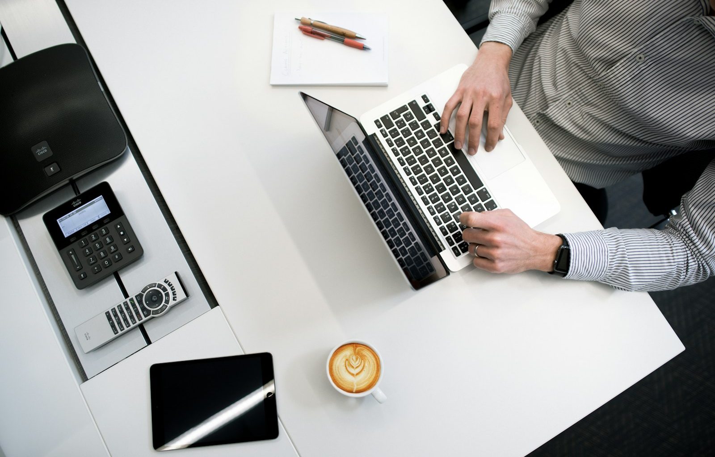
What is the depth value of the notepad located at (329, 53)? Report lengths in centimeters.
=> 101.2 centimeters
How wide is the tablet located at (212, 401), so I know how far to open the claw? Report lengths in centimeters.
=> 14.4 centimeters
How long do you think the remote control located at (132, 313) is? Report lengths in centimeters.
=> 20.5 centimeters
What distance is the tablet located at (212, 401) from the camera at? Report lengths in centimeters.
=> 88.7 centimeters
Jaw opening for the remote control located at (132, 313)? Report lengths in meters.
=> 0.048 meters
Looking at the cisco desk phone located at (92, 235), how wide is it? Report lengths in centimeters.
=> 13.8 centimeters
